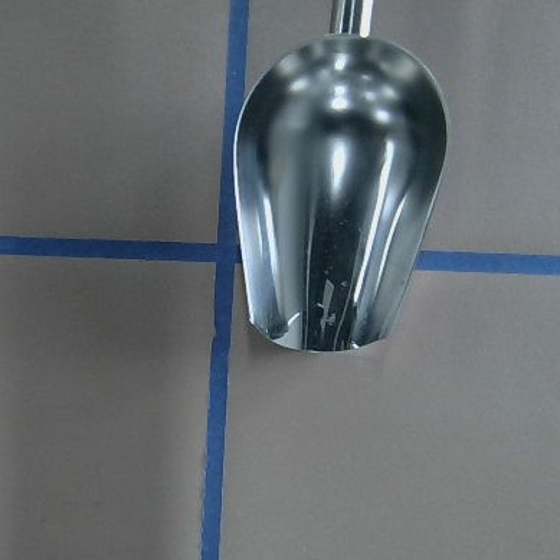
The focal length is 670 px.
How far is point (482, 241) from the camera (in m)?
0.341
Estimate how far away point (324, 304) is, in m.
0.327
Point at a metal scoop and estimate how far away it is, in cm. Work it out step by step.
Position in the image: (339, 187)
Edges: (233, 176), (441, 176)
Size in the image = 441 − 233 = 208 px
Real size ≈ 9.5 cm
Depth = focal length × real size ÷ size in the image = 670 × 9.5 ÷ 208 = 30.6 cm
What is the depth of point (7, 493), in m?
0.369
